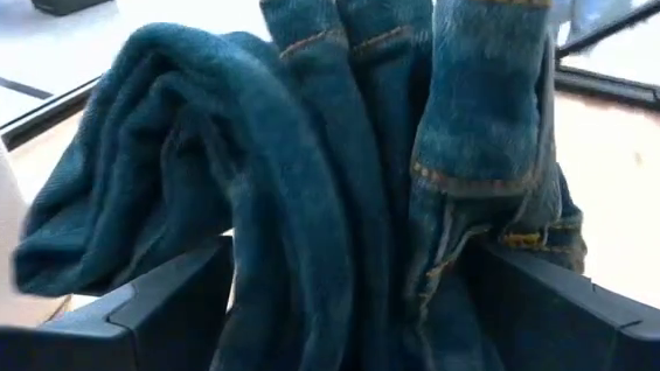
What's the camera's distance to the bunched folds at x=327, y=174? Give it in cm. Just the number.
8.6
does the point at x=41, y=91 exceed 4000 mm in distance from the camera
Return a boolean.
false
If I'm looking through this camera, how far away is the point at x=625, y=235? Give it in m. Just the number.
0.384
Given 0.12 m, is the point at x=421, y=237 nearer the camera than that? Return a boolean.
true
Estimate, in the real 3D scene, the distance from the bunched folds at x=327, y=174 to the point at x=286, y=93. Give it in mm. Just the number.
21
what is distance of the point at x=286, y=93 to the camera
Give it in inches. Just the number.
3.4
